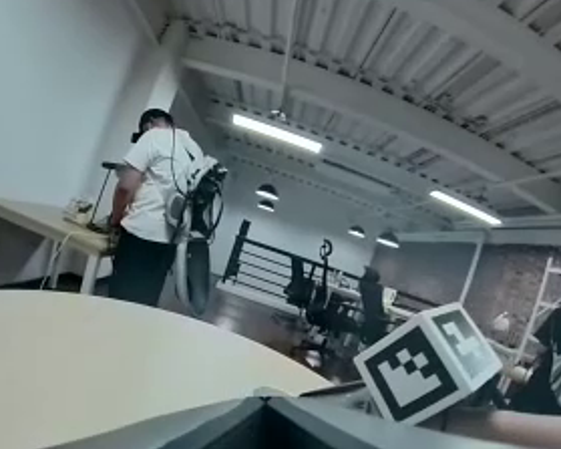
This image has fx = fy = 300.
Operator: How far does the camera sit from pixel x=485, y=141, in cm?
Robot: 297.1 cm
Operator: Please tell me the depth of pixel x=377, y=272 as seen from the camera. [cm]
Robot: 340.1 cm
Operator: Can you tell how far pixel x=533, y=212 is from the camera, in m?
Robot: 3.602 m
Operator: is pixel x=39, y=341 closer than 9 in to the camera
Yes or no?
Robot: No
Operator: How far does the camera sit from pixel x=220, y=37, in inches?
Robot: 116.2 in
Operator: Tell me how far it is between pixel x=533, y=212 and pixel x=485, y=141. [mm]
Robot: 1625 mm
